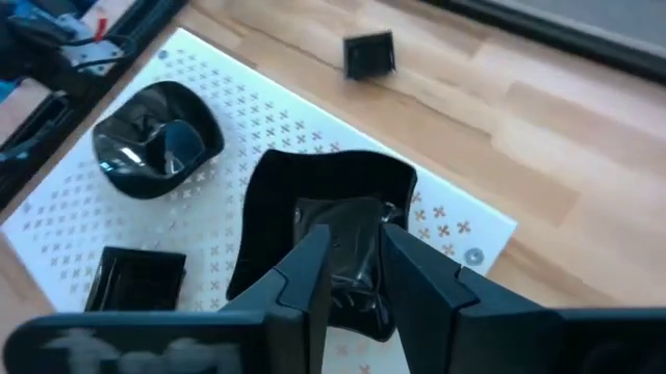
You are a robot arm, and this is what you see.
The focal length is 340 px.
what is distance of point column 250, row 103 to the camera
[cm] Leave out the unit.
26.0
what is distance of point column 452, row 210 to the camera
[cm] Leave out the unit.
19.7
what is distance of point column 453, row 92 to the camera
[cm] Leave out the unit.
38.9
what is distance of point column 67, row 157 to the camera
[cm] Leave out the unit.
28.8
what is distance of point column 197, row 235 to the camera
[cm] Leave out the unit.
23.4
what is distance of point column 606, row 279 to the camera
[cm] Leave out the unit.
29.5
